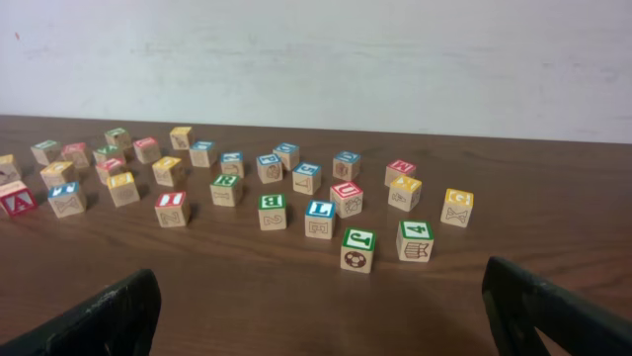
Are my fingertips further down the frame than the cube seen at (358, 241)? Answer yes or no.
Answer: Yes.
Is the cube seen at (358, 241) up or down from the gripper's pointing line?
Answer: Down.
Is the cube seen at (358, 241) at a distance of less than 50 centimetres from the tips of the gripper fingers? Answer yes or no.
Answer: Yes.
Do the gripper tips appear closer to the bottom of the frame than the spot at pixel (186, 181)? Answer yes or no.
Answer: Yes.
